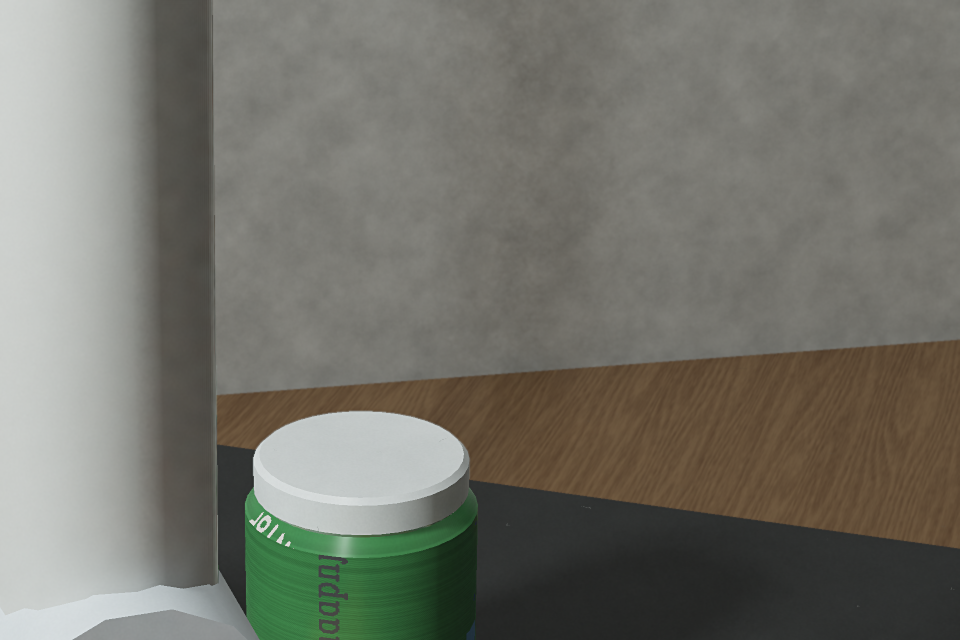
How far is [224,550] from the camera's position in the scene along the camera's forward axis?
1.152m

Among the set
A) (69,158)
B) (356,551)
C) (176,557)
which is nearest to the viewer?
(69,158)

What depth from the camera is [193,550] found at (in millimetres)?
716

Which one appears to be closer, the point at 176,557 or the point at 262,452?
the point at 176,557

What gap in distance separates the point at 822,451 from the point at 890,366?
0.295 meters

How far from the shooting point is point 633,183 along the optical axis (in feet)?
11.722

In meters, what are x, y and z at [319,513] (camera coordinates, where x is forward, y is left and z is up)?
(0.945, 0.054, -0.065)

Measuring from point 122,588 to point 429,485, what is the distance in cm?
25.7

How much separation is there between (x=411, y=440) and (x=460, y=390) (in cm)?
259.4

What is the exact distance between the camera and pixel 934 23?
3585mm

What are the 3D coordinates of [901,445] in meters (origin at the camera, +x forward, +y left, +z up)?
(3.448, -0.519, -0.155)

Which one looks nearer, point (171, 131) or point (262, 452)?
point (171, 131)

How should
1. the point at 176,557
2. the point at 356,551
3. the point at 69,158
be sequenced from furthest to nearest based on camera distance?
the point at 356,551, the point at 176,557, the point at 69,158

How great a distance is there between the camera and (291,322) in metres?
3.538

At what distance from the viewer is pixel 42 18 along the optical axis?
0.650 m

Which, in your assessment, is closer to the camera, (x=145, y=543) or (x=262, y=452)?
(x=145, y=543)

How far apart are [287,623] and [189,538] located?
0.256m

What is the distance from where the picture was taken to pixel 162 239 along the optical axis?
2.220 feet

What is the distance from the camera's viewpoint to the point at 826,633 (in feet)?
3.593

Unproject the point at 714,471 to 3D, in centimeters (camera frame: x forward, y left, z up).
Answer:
(336.8, -28.2, -18.2)

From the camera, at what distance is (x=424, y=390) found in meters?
3.577

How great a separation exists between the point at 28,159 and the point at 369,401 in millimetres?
2881

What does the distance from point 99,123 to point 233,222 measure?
2.820m
